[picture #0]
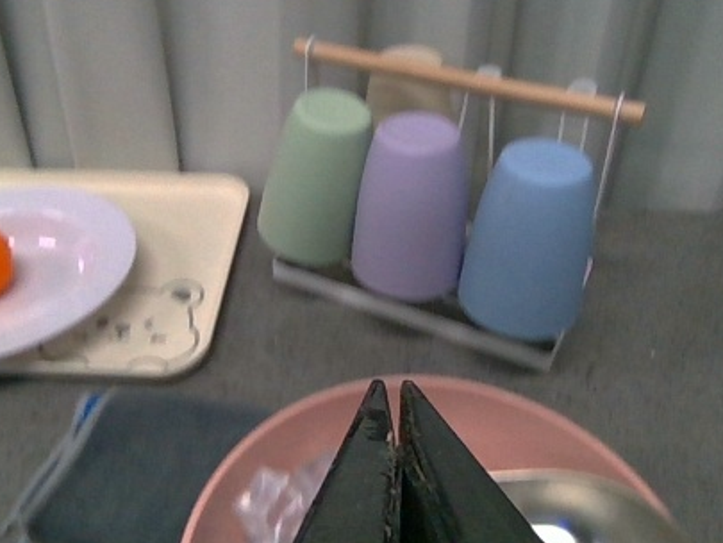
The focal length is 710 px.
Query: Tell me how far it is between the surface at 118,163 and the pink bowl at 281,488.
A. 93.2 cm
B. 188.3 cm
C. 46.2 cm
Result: C. 46.2 cm
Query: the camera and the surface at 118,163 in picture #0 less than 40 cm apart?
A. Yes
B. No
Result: B. No
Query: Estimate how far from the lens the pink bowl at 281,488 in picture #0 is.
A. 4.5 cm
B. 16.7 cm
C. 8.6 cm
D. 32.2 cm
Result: D. 32.2 cm
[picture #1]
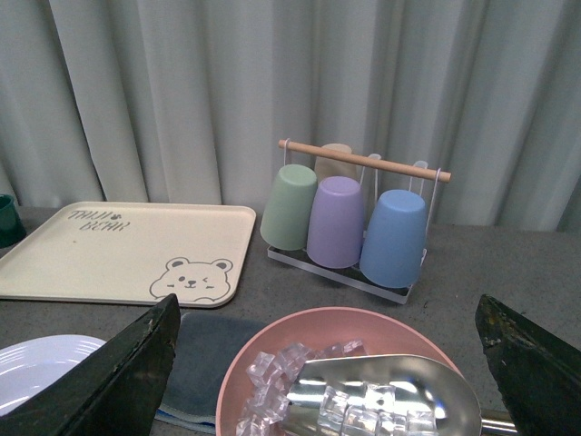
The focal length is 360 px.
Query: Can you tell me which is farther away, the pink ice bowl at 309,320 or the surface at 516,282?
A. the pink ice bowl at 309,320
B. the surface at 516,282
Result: B. the surface at 516,282
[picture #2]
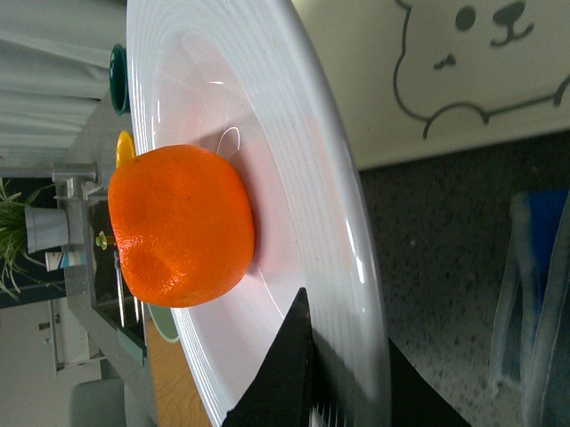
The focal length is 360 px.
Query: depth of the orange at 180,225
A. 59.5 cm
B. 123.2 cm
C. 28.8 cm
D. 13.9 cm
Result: D. 13.9 cm
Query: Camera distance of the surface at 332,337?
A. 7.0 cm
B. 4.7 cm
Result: A. 7.0 cm
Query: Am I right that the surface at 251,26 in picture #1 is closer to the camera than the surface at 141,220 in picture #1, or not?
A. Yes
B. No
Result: A. Yes
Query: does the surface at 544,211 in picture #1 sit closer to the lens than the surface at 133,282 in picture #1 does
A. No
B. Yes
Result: A. No
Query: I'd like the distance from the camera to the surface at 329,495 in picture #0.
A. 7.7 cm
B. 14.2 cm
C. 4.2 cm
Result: A. 7.7 cm
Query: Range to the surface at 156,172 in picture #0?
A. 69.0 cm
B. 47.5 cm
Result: A. 69.0 cm
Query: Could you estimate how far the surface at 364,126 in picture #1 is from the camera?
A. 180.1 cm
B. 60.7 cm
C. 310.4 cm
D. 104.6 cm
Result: B. 60.7 cm
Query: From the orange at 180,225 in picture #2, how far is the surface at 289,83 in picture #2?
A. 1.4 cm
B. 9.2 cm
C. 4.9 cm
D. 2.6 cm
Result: B. 9.2 cm
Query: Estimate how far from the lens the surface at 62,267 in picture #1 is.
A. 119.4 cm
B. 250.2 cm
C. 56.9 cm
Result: C. 56.9 cm
